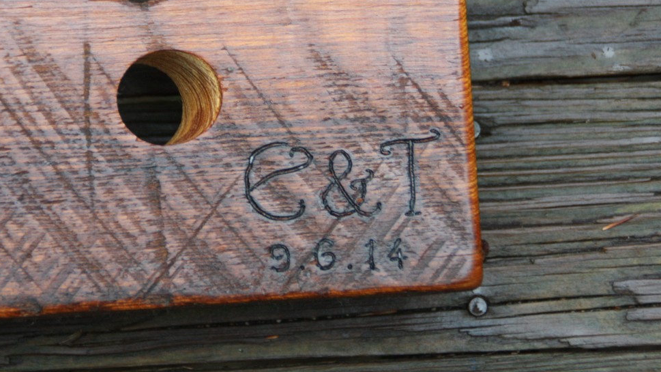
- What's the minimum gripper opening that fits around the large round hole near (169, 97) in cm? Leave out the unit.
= 3.6
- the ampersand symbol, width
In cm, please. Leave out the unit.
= 2.3
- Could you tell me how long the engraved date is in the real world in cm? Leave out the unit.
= 4.5
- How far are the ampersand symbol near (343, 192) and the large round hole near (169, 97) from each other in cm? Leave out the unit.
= 9.0
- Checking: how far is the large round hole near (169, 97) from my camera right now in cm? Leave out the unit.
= 41.9
